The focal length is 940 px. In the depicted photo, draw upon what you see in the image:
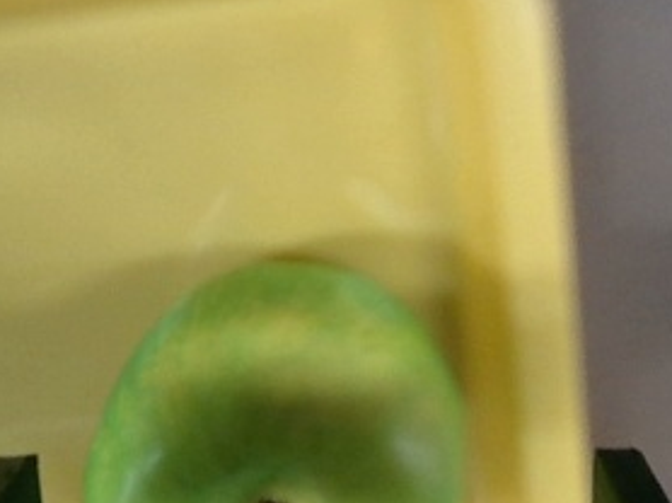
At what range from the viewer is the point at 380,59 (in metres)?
0.215

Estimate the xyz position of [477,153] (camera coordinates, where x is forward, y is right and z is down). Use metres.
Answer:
(0.203, 0.031, -0.022)

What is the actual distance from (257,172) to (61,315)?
64 millimetres

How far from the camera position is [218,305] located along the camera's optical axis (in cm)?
20.7

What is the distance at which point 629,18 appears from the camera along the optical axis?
0.214 meters

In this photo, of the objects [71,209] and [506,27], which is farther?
[71,209]

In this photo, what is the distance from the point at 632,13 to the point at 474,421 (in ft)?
0.356

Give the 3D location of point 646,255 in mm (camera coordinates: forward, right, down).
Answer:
(235, 79, 1)

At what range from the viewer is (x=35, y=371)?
0.251 m

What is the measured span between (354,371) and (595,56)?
0.308 ft

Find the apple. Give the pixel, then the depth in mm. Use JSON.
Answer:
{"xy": [276, 492], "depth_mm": 190}

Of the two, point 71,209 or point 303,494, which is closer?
point 303,494

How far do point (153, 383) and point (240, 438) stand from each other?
0.075ft

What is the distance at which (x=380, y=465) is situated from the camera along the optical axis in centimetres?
19.2

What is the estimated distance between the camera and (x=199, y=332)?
201 mm

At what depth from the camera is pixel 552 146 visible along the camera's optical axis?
7.74 inches

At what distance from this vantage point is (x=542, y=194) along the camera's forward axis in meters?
0.200
